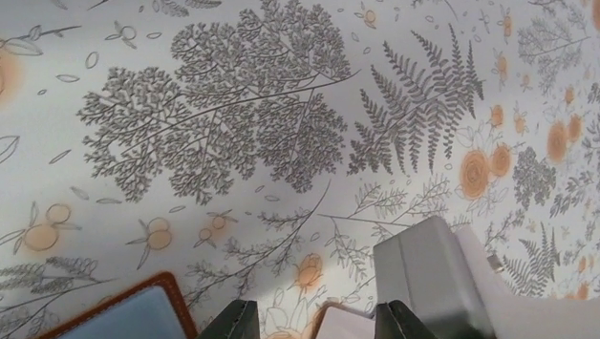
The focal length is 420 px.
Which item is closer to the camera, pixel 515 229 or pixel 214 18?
pixel 214 18

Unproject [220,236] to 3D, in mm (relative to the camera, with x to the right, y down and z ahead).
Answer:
(-41, 34, 213)

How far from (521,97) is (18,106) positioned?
0.376m

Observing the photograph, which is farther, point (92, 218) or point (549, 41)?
point (549, 41)

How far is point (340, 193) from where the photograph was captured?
256mm

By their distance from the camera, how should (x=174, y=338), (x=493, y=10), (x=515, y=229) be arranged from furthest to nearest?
1. (x=515, y=229)
2. (x=493, y=10)
3. (x=174, y=338)

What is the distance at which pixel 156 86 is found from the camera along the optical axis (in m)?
0.191

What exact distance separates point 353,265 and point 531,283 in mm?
245

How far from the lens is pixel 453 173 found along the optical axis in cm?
32.0

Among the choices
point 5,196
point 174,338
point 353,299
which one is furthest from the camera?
point 353,299

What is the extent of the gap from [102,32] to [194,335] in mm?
148

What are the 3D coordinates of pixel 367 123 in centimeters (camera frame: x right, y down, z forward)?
(4.4, -2.9, 26.5)

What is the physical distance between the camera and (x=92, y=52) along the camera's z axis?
0.175m

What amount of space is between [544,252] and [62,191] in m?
0.432

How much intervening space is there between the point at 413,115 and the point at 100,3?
201 millimetres

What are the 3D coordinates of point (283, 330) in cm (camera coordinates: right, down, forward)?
(-0.9, 9.4, 23.9)

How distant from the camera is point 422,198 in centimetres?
30.1

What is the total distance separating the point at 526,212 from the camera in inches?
15.27

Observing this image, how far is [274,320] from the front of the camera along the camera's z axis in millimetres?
235

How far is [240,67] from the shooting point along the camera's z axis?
21.4 cm

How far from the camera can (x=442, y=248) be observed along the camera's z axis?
10.9 cm

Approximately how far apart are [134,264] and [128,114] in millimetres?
68

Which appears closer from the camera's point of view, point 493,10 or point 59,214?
point 59,214
